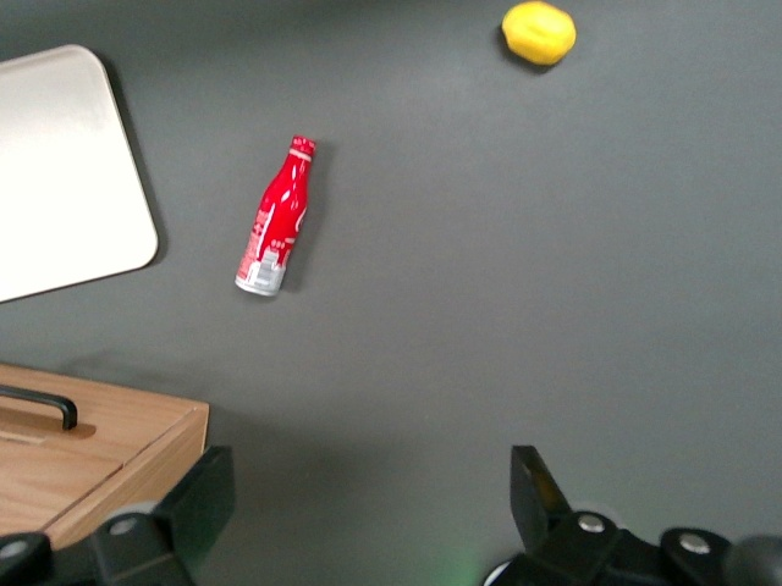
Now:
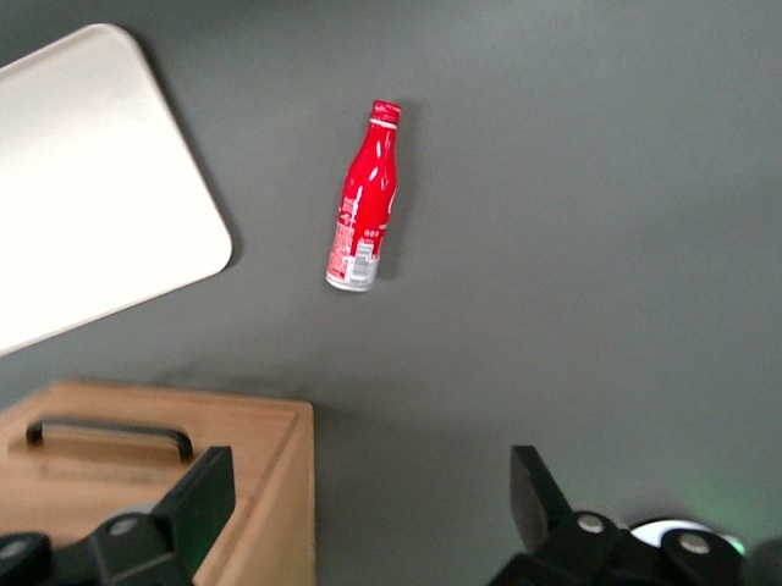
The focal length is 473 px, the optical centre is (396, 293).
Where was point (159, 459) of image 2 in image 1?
[41, 426]
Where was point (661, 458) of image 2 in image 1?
hidden
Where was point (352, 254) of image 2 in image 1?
[259, 260]
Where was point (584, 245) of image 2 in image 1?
[465, 280]
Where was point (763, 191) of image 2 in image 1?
[610, 250]
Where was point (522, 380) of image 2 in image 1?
[406, 399]
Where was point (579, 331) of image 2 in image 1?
[458, 357]
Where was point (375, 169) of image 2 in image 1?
[288, 191]
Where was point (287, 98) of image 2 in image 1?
[225, 126]
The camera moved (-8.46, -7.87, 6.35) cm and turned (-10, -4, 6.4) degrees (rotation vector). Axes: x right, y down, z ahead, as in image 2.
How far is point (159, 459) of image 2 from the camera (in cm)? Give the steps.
Same point in image 1: (41, 426)
Lens distortion: small
Corrected for the turn = (41, 426) rotated by (10, 4, -6.4) degrees = (113, 370)
Parallax in y = 370 − 459 = -89 px
Pixels from centre = 370 − 293 = 77 px
Depth = (focal length × move down − pixels from centre × move ahead) / parallax = (473 × (-7.87) − 77 × 6.35) / (-89) = (-3722.51 − 488.95) / (-89) = -4211.46 / (-89) = 47.3 cm
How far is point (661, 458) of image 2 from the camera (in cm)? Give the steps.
Same point in image 1: hidden, so can't triangulate
Depth by eye ≈ 58.4 cm
